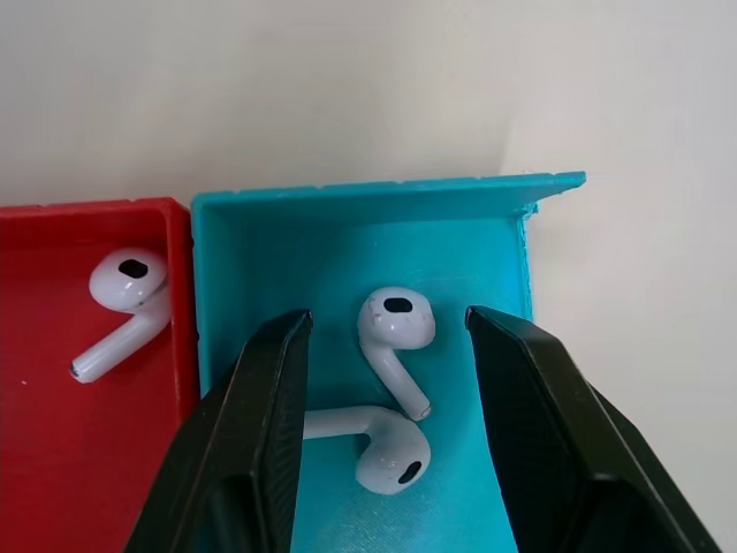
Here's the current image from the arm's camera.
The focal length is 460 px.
Please tell me the depth of the spot at pixel x=585, y=222 as seen from the camera. (Unit: cm) No need to be exact. Answer in a sentence.
The camera is separated from the spot at pixel x=585, y=222 by 11 centimeters.
What is the depth value of the spot at pixel x=135, y=110, in cm? No need to be exact. Answer in a sentence.
From where the picture was taken, the spot at pixel x=135, y=110 is about 11 centimeters away.
I'm trying to figure out if the spot at pixel x=516, y=107 or the spot at pixel x=286, y=354 is closer to the camera. Which? Answer in a sentence.
When the spot at pixel x=516, y=107 and the spot at pixel x=286, y=354 are compared by distance to the camera, the closer is the spot at pixel x=286, y=354.
From where this photo was taken, how far away is the spot at pixel x=80, y=406, in cm? No need to be exact. Answer in a sentence.
The camera's distance to the spot at pixel x=80, y=406 comes out to 10 centimeters.
From the spot at pixel x=524, y=130, how far is the spot at pixel x=286, y=354, in cm? No need to be exact. Answer in a sentence.
Measured in 3D, the distance from the spot at pixel x=524, y=130 to the spot at pixel x=286, y=354 is 8 centimeters.
How far is the spot at pixel x=524, y=130 from me, looking through this camera, in cm? No need to be exact. Answer in a sentence.
The spot at pixel x=524, y=130 appears at a camera distance of 11 centimeters.
